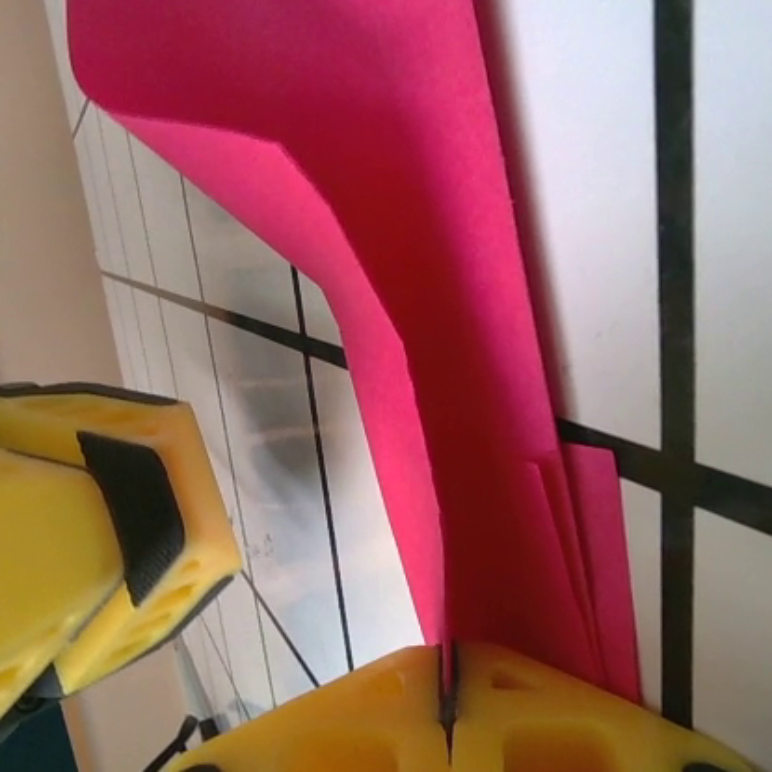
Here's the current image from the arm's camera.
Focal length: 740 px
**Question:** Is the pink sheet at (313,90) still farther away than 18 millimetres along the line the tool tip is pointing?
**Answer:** yes

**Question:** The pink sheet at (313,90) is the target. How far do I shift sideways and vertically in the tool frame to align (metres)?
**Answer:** left: 0.017 metres, up: 0.068 metres

